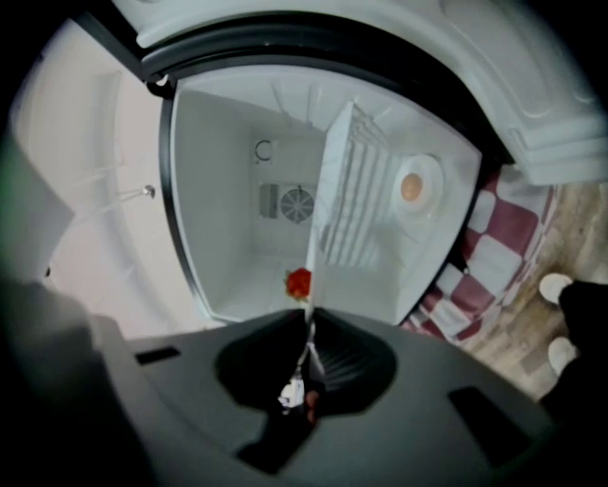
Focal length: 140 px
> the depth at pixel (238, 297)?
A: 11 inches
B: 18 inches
A: 11 inches
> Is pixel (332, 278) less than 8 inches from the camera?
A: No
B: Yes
A: No
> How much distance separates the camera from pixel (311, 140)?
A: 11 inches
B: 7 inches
A: 11 inches
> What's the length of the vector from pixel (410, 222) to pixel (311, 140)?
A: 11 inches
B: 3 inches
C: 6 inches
A: 11 inches
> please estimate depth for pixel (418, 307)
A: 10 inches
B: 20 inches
A: 10 inches
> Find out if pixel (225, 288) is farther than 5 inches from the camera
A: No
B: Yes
B: Yes
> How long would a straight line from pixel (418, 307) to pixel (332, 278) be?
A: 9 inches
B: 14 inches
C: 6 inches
A: 9 inches
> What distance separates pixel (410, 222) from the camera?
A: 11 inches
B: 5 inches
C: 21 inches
A: 11 inches
